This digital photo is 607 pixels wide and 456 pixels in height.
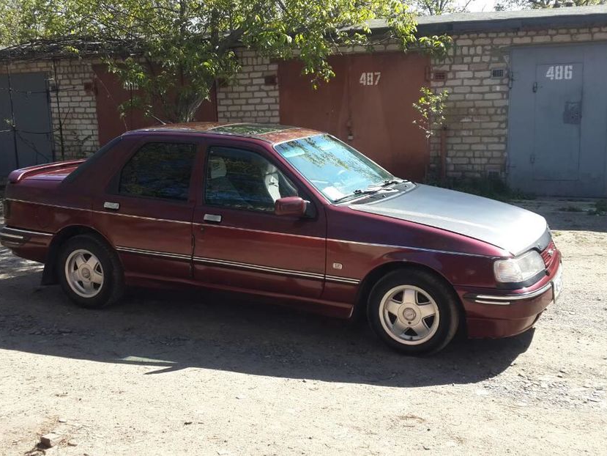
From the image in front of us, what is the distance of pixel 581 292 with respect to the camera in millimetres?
6715

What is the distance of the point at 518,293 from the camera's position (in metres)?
4.82

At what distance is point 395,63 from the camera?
1230 centimetres

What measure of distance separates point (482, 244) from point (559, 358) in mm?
1074

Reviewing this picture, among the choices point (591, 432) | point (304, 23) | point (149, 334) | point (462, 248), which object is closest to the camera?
point (591, 432)

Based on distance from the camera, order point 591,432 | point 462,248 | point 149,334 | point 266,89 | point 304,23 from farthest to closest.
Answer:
1. point 266,89
2. point 304,23
3. point 149,334
4. point 462,248
5. point 591,432

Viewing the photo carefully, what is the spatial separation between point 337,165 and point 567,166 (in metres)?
6.86

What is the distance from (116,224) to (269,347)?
1.75 metres

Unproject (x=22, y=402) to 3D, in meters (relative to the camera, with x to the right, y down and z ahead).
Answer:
(-1.77, 1.10, 4.41)

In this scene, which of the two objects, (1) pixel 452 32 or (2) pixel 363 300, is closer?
(2) pixel 363 300

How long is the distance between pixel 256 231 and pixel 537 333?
7.73 ft

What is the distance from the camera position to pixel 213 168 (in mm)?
5777

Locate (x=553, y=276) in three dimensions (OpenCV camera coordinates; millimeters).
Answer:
(1850, 354, 5256)

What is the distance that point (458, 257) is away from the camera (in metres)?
4.85

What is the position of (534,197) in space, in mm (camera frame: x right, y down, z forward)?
(3778, -498, 11647)

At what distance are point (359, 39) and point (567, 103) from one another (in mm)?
3508

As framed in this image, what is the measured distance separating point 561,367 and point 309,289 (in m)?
1.87

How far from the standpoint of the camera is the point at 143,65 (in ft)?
43.5

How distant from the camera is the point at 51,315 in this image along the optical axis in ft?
20.5

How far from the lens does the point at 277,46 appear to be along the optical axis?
10.3m

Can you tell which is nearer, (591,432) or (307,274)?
(591,432)

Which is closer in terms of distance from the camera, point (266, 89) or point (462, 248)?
point (462, 248)

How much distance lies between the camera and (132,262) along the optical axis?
6049mm
